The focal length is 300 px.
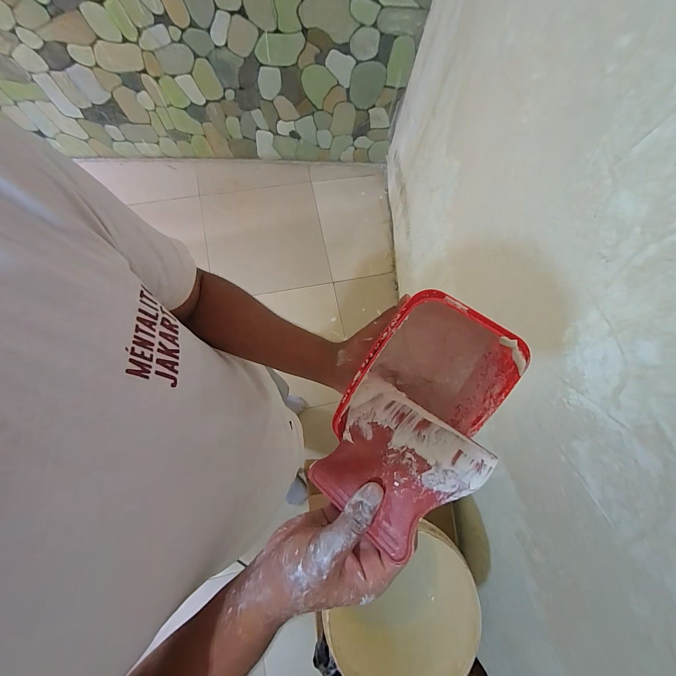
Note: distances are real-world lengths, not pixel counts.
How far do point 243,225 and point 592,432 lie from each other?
65.83 inches

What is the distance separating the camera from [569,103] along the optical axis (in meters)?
0.547

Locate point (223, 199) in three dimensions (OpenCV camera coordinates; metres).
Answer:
(-0.631, -0.762, 1.664)

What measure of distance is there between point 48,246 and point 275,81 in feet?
5.098

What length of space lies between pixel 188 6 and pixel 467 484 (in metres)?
1.606

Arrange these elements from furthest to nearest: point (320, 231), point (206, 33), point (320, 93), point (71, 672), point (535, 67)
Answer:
point (320, 231) > point (320, 93) > point (206, 33) > point (535, 67) > point (71, 672)

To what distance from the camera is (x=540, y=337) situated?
2.034 feet

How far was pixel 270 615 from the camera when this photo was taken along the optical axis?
0.216 m

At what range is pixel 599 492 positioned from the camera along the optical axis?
50.3 cm

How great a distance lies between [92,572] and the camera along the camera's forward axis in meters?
0.167

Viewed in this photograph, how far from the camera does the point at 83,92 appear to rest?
127.0 centimetres

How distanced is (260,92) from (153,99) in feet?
1.538

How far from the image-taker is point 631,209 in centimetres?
44.0

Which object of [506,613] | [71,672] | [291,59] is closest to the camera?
[71,672]

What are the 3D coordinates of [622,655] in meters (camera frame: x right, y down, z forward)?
(0.440, 0.491, 0.465)

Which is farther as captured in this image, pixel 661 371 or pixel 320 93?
pixel 320 93

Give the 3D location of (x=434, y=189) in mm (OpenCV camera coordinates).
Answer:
(358, -549, 1115)

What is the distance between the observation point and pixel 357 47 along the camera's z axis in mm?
1230

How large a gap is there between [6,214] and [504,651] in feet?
4.069

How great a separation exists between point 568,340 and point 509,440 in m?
0.301

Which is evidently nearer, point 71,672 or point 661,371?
point 71,672

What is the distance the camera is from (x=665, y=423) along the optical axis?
0.403m

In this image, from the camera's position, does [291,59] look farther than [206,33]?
Yes
